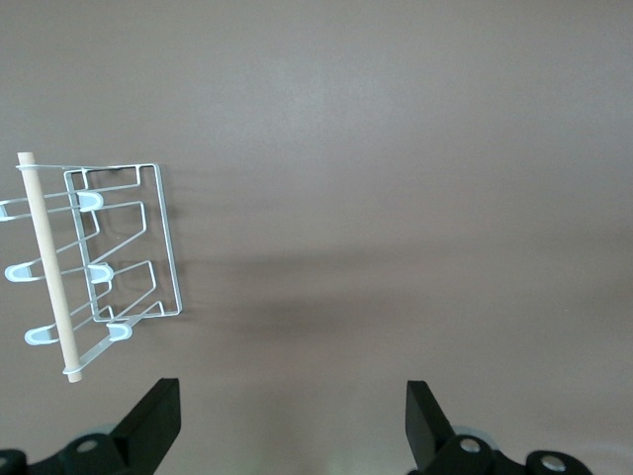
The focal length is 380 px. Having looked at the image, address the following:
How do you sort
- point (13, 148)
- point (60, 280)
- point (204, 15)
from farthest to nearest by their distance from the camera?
1. point (13, 148)
2. point (204, 15)
3. point (60, 280)

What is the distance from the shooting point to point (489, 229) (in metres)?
0.568

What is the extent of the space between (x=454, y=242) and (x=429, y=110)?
0.639 feet

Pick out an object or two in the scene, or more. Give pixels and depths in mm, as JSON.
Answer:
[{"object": "rack", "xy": [53, 267], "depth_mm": 401}]

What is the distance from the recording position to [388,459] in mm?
653

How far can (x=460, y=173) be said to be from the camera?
1.804 ft

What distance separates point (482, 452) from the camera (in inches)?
3.95

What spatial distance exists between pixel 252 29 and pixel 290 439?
63.1cm

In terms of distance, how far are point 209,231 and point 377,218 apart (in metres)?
0.247

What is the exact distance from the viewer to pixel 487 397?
2.066 feet

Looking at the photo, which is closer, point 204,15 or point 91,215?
point 204,15

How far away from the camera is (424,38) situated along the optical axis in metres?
0.510

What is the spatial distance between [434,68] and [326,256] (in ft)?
0.988

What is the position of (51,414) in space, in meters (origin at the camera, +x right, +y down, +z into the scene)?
(-0.440, 0.283, 0.625)

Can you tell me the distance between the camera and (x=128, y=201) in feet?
1.807

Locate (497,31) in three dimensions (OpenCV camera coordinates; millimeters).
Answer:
(238, -283, 510)

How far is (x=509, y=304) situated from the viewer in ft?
1.950

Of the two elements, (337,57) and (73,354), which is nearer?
(73,354)
